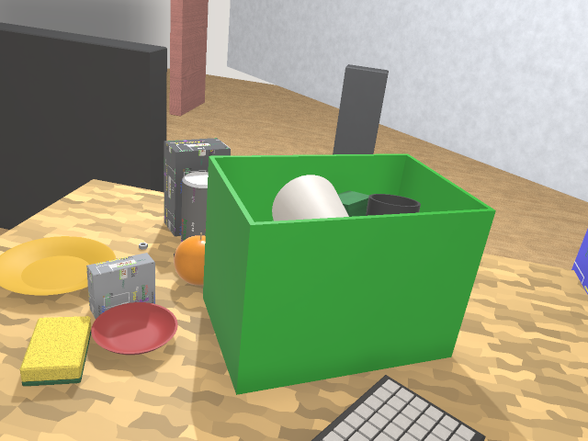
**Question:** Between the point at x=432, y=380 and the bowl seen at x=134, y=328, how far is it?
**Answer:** 39.0 cm

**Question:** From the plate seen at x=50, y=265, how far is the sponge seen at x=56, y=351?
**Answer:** 23.5 cm

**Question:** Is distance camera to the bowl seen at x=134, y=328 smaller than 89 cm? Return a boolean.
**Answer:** true

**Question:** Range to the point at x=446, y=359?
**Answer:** 70.6 cm

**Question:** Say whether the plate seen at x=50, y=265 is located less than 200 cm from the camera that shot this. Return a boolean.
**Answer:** true

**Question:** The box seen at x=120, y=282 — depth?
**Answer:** 69.8 cm

